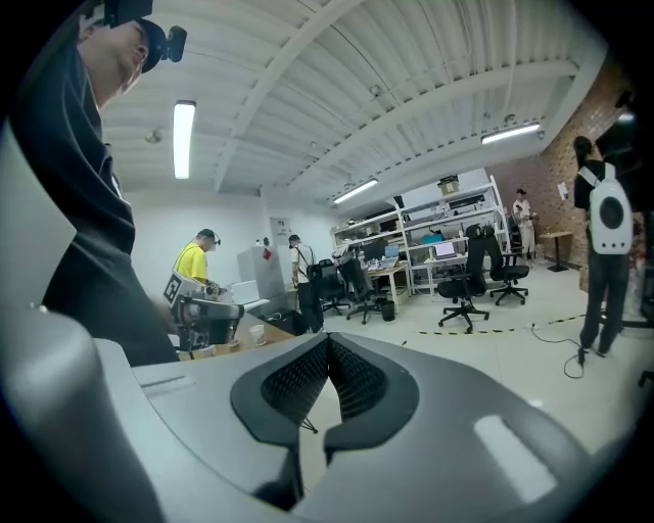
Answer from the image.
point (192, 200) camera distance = 206 centimetres
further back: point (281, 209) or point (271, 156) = Point (281, 209)
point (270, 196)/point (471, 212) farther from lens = Point (270, 196)
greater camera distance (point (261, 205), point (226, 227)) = Point (261, 205)
